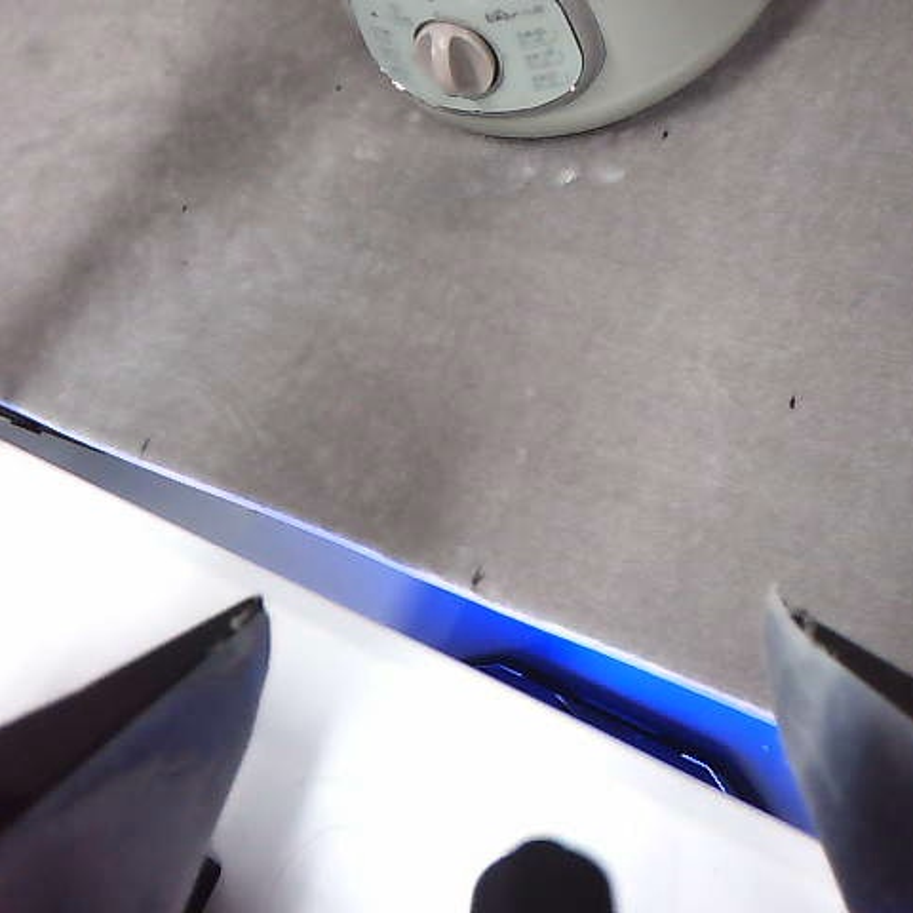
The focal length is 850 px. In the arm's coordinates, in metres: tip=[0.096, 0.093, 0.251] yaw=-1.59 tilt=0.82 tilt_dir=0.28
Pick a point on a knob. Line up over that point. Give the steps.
Knob: pixel (453, 56)
Where the gripper would land: (710, 764)
Error right in the image ~ -0.081 m
Error up in the image ~ 0.289 m
Image right, in the arm's axes = (cos(yaw), sin(yaw)) = (cos(-1.59), sin(-1.59)) = (-0.019, -1.000)
Image up, in the arm's axes = (-sin(yaw), cos(yaw)) = (1.000, -0.019)
Move = error right * image right + error up * image up = -0.081 * (-0.019, -1.000) + 0.289 * (1.000, -0.019) = (0.291, 0.076) m
New position = tip + move = (0.096, 0.093) + (0.291, 0.076) = (0.387, 0.169) m
Length of the move = sqrt(0.291**2 + 0.076**2) = 0.301 m
Lined up before moving (within 0.02 m)? 0.301 >= 0.02, so no
